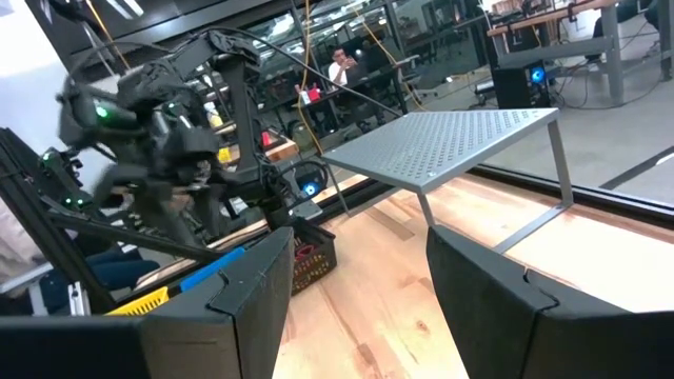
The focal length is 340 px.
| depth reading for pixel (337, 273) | 52.5 centimeters. |
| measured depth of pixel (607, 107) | 278.2 centimeters. |
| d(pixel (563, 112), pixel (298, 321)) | 344.8 centimeters. |
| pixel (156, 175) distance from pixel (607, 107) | 345.6 centimeters. |
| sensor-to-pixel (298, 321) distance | 45.4 centimeters. |
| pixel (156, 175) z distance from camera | 41.9 centimeters. |
